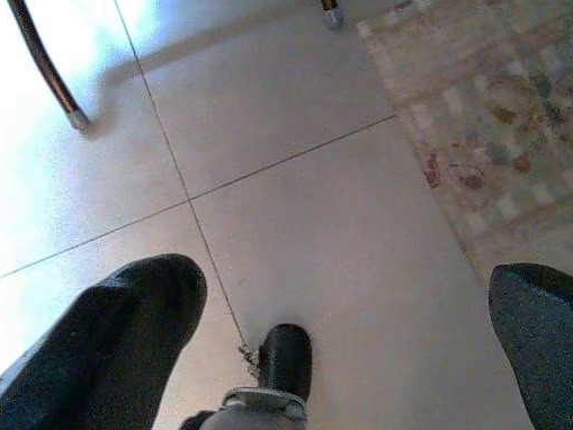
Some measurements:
<question>I want to know how far the floor at column 315, row 189 is from the spot at pixel column 139, row 331. A rough figure will do. Say it as you would aloud.</question>
<answer>fifty-eight centimetres</answer>
<question>Measure the straight-line distance from the spot at pixel column 220, row 150 to the spot at pixel column 413, row 211. A rough figure will do. Say it as you would aloud.</question>
<answer>twenty-nine centimetres</answer>
<question>Given 100 centimetres, is the floor at column 315, row 189 nearer the camera than that?</question>
<answer>yes</answer>
<question>Tell me how far it is between the spot at pixel column 190, row 193 and the spot at pixel column 269, row 180. A rough figure will do. Say it as you would aloud.</question>
<answer>twelve centimetres</answer>
<question>Say the depth of the spot at pixel column 220, row 150. A rough figure will do. Say it as you would aloud.</question>
<answer>sixty-seven centimetres</answer>
